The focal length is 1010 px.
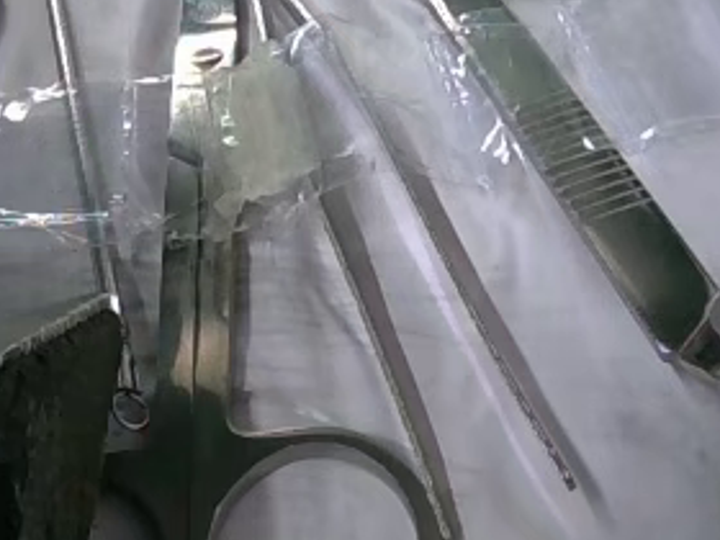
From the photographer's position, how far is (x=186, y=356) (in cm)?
10.2

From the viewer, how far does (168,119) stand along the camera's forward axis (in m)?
0.127

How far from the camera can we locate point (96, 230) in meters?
0.114

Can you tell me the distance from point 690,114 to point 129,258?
0.068m

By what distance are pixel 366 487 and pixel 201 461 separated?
0.016 metres

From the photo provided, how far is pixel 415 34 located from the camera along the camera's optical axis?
0.137 meters

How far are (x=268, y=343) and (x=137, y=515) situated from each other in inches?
0.93

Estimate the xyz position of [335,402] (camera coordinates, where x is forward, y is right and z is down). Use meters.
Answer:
(0.103, -0.002, 0.014)

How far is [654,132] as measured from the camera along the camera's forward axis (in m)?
0.120

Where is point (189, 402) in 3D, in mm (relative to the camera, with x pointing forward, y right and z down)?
(99, -17, 13)

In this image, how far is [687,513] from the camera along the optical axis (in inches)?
3.62

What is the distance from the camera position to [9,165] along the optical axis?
0.123 m

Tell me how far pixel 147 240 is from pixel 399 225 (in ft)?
0.093

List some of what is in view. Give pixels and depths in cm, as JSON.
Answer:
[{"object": "open pack", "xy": [633, 70], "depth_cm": 12.7}]

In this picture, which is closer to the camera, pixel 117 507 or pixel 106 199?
pixel 117 507

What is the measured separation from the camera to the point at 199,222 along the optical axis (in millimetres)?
114
